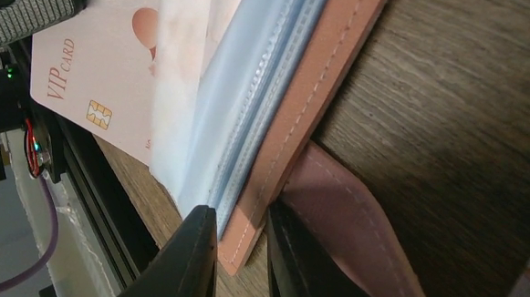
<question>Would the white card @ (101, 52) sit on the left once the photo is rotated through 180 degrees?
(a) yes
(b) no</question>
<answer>(b) no</answer>
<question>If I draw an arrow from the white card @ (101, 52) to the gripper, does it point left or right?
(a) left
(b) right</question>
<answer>(b) right</answer>
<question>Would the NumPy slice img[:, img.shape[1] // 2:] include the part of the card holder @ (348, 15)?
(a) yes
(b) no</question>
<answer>(a) yes</answer>
